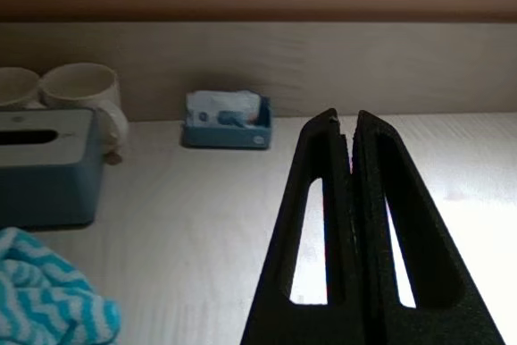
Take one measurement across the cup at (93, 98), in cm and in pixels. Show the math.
Actual size ≈ 11.6 cm
Edges: (54, 68), (128, 125)
Size in the image = √((128 − 54)² + (125 − 68)²) = 93 px
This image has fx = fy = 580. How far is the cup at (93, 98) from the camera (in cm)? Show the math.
Depth = focal length × actual size / size in the image = 580 × 11.6 / 93 = 72.3 cm
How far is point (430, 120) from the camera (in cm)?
85.9
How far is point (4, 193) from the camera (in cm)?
58.0
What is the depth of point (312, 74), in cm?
80.0
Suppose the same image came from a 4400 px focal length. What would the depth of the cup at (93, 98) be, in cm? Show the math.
Depth = focal length × actual size / size in the image = 4400 × 11.6 / 93 = 548.8 cm
